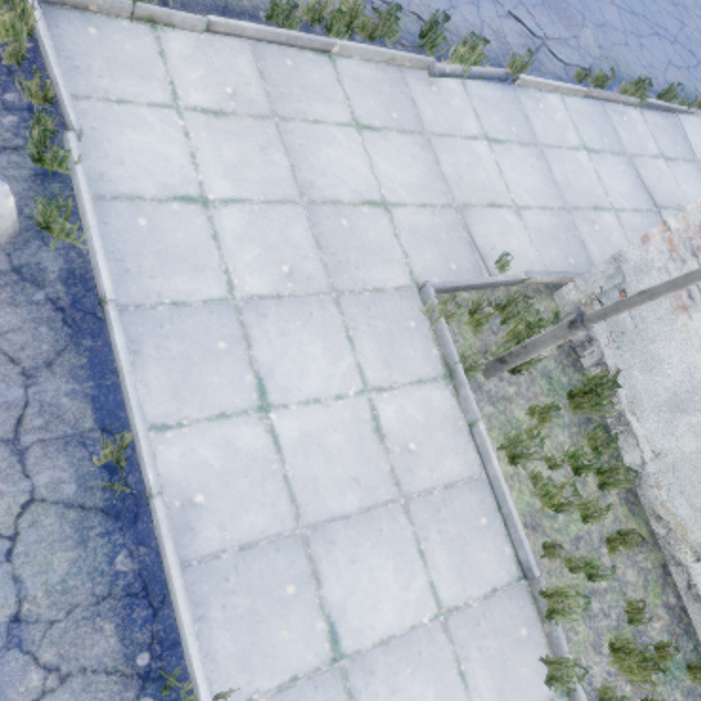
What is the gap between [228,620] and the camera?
4097mm

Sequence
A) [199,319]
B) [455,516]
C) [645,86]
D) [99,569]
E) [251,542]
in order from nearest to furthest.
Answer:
1. [99,569]
2. [251,542]
3. [199,319]
4. [455,516]
5. [645,86]

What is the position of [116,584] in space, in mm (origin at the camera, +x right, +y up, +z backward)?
(-1545, -1552, -3874)

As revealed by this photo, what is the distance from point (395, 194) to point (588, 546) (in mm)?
4172

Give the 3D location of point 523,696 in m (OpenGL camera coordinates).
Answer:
(1.46, -2.92, -4.93)

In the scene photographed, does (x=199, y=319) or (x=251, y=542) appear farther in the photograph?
(x=199, y=319)

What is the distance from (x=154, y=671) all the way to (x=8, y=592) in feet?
3.39

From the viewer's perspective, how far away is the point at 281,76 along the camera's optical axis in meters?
6.62

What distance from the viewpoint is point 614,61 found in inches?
420

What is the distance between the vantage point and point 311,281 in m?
5.68

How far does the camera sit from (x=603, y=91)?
971cm

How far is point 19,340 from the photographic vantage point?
424 centimetres

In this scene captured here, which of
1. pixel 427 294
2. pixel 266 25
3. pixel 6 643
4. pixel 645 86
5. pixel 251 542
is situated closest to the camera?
pixel 6 643

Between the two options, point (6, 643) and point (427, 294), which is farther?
point (427, 294)

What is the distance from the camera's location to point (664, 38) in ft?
39.8

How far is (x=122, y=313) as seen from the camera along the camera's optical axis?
4680mm

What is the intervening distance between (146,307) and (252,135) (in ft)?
7.46

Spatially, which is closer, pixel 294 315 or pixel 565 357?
pixel 294 315

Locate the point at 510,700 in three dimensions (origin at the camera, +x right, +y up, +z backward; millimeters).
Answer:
(1326, -2915, -4855)

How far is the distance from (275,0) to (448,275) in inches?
134

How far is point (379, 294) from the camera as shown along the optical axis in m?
6.02

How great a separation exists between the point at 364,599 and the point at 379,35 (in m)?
6.36

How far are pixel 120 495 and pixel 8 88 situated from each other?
3.45m
